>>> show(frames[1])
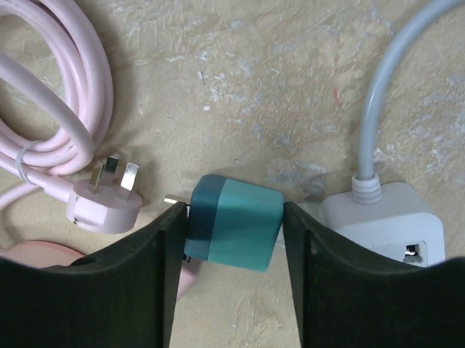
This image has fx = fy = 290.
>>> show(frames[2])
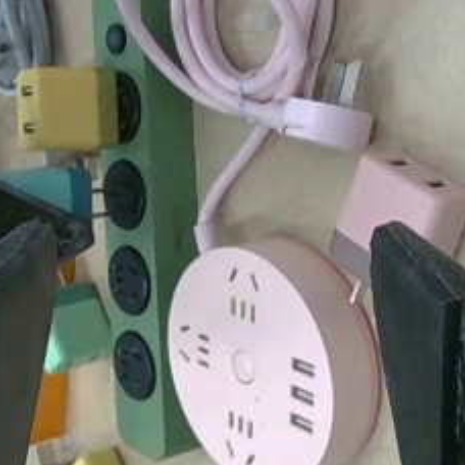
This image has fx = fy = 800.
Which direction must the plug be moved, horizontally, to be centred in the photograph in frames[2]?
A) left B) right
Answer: B) right
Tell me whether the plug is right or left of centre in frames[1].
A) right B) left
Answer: A) right
